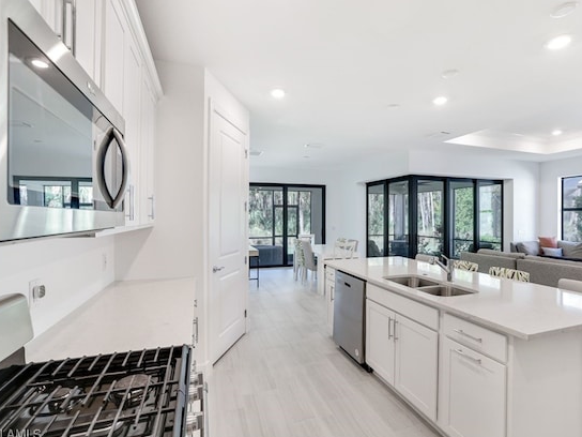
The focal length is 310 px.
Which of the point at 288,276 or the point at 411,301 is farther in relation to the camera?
the point at 288,276

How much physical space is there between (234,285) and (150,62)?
7.23ft

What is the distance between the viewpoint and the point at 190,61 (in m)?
2.67

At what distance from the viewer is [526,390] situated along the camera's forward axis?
1.45 meters

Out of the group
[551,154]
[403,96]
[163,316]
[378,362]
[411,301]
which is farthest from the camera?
[551,154]

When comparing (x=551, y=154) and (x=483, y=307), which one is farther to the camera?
(x=551, y=154)

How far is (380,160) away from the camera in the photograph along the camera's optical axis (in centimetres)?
675

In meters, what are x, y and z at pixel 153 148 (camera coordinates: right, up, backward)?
(-1.09, 0.56, -2.53)

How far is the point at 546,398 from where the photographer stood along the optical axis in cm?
150

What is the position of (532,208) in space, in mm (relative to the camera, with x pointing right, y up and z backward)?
(5632, 236, -6810)

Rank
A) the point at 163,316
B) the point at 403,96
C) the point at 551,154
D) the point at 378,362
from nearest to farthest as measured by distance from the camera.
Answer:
1. the point at 163,316
2. the point at 378,362
3. the point at 403,96
4. the point at 551,154

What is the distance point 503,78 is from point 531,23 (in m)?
0.94

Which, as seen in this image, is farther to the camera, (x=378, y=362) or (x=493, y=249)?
(x=493, y=249)

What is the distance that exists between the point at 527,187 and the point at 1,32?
8.60 metres

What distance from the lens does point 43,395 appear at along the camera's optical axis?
912 millimetres

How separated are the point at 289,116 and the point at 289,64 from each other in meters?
1.37

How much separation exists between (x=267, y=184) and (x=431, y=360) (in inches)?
269

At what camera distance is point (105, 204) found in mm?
1028

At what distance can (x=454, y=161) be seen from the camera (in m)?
6.12

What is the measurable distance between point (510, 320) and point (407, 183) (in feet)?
17.0

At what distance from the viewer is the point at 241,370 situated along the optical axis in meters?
2.88

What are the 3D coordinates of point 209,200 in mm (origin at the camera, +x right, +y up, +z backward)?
(-731, 159, -2840)

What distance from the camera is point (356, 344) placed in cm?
287
